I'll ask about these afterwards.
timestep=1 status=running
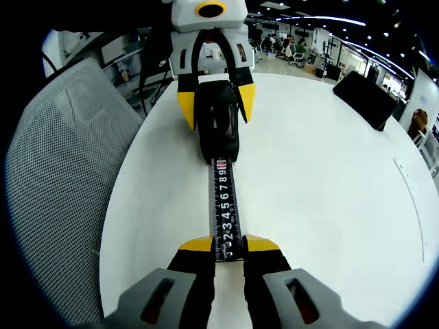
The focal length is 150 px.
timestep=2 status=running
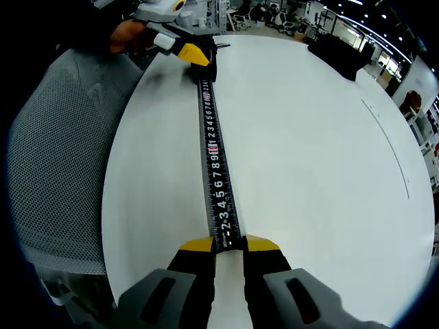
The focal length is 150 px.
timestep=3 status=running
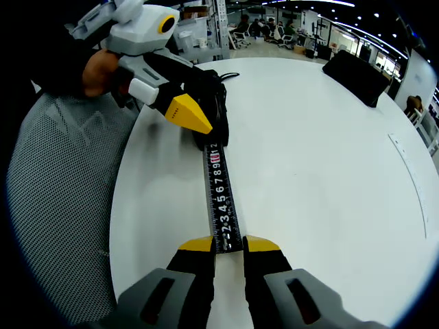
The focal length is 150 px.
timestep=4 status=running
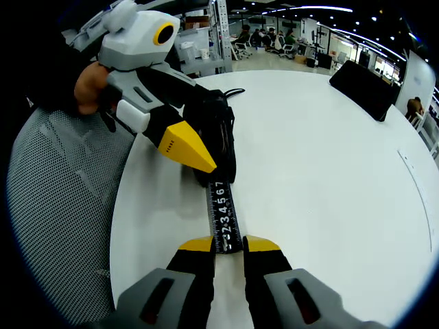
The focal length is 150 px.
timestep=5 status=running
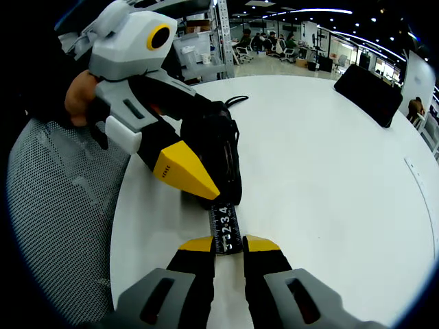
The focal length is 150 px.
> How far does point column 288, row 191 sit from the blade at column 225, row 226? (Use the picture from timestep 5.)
3.2 inches
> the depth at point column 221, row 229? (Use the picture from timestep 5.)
4.5 inches
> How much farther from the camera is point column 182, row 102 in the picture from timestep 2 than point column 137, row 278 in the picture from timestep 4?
4.1 inches
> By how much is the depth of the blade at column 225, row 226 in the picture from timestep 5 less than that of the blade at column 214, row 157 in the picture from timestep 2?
1.3 inches
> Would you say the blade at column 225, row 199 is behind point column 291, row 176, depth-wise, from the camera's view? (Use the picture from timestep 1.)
no
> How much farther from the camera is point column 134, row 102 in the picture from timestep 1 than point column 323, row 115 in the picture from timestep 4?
34.6 inches
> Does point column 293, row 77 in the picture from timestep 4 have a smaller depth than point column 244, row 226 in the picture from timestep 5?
no
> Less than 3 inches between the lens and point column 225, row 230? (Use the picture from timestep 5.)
no
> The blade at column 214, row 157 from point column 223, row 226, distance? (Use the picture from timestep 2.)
2.7 inches
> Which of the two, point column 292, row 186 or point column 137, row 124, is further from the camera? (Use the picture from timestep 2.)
point column 137, row 124
